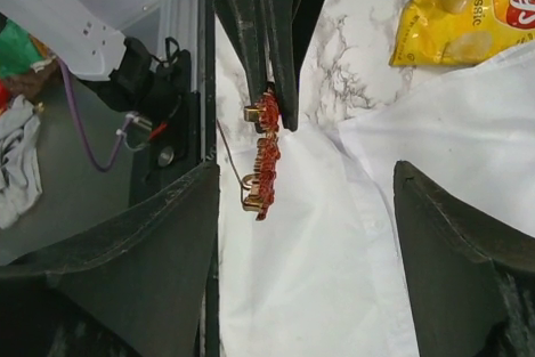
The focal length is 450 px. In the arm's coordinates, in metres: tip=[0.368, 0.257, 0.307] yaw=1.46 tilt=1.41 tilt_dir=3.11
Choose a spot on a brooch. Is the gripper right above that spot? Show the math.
Brooch: at (259, 163)
Where the gripper would land: (478, 287)
Gap right in the image ≈ -0.012 m
Gap up in the image ≈ 0.002 m
Image right, in the arm's axes = (cos(yaw), sin(yaw)) = (cos(1.46), sin(1.46)) = (0.111, 0.994)
Image up, in the arm's axes = (-sin(yaw), cos(yaw)) = (-0.994, 0.111)
Move = gap right × image right + gap up × image up = -0.012 × (0.111, 0.994) + 0.002 × (-0.994, 0.111) = (-0.003, -0.012) m
Target = tip + move = (0.368, 0.257) + (-0.003, -0.012) = (0.365, 0.245) m
Distance to move = √((-0.003)² + (-0.012)²) = 0.012 m
Lined up (within 0.02 m)? 0.012 < 0.02, so yes
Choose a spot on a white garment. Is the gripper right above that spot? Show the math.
White garment: at (503, 134)
Where the gripper would land: (478, 287)
Gap right in the image ≈ 0.046 m
Gap up in the image ≈ 0.128 m
Image right, in the arm's axes = (cos(yaw), sin(yaw)) = (cos(1.46), sin(1.46)) = (0.111, 0.994)
Image up, in the arm's axes = (-sin(yaw), cos(yaw)) = (-0.994, 0.111)
Move = gap right × image right + gap up × image up = 0.046 × (0.111, 0.994) + 0.128 × (-0.994, 0.111) = (-0.122, 0.060) m
Target = tip + move = (0.368, 0.257) + (-0.122, 0.060) = (0.246, 0.317) m
Distance to move = √((-0.122)² + 0.060²) = 0.136 m
Lined up (within 0.02 m)? 0.136 ≥ 0.02, so no
